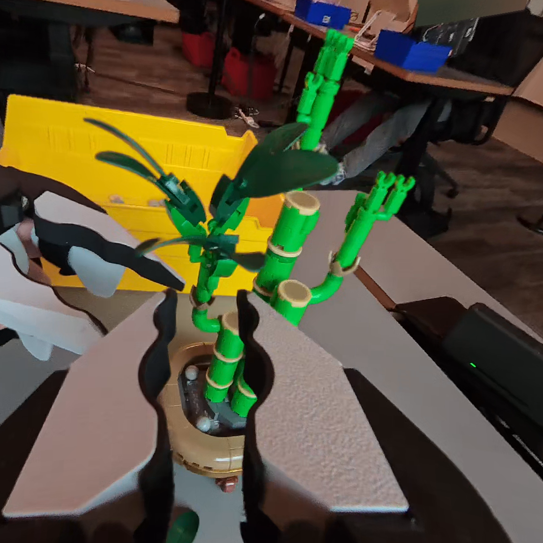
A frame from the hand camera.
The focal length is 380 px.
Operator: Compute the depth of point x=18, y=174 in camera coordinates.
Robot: Roughly 0.224 meters.
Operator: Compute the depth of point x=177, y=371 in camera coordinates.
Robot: Roughly 0.243 meters.
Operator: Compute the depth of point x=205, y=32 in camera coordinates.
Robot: Roughly 4.108 meters.
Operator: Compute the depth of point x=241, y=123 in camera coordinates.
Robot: Roughly 3.146 meters.
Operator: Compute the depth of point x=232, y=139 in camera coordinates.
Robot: Roughly 0.500 meters.
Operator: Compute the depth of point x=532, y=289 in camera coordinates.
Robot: Roughly 2.231 meters.
